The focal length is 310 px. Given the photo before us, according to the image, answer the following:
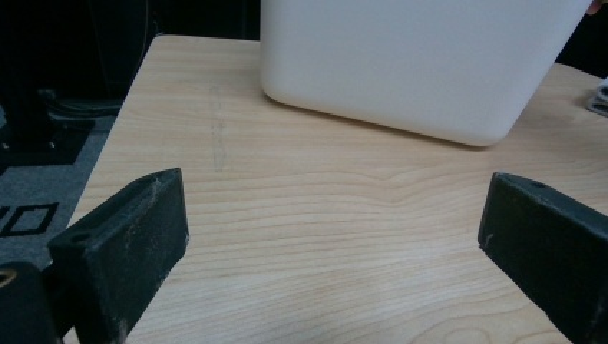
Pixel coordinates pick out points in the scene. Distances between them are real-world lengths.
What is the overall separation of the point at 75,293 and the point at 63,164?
130.4 centimetres

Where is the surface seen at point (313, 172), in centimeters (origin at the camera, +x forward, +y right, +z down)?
(23.3, 0.7, 0.0)

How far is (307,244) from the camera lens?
0.584 ft

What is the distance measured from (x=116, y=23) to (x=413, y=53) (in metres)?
1.346

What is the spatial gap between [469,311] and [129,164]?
22.6cm

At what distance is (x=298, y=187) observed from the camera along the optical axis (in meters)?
0.218

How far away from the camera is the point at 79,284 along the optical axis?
0.180 feet

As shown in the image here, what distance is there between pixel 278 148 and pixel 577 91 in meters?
0.543

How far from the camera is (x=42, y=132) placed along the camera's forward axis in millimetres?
1104

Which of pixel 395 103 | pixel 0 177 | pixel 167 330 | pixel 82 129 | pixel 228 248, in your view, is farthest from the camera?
pixel 82 129

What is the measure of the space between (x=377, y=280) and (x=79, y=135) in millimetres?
1421

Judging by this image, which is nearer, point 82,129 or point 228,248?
point 228,248

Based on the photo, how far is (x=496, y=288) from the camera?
6.66 inches

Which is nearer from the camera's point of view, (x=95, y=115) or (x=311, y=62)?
(x=311, y=62)

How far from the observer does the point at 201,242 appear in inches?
6.67

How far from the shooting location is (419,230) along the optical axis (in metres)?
0.199

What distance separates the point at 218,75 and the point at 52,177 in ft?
3.290

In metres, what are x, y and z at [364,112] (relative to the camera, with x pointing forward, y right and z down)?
(0.288, 0.056, -0.056)

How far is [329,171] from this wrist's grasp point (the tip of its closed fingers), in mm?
125

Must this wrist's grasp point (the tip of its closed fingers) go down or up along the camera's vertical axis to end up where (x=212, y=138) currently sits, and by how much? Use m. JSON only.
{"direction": "up", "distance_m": 0.035}

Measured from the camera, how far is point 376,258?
0.575 feet

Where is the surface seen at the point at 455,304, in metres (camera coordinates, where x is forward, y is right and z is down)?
(0.158, 0.077, 0.068)

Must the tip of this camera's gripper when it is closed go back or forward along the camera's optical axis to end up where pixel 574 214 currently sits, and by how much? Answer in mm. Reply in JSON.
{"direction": "back", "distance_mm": 49}

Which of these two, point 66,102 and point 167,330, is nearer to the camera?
point 167,330

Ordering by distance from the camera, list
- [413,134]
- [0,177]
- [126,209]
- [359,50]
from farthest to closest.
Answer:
[0,177] > [413,134] > [359,50] > [126,209]

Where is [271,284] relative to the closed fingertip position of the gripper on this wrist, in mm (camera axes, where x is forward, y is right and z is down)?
(41, -26, 48)

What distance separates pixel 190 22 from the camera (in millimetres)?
1726
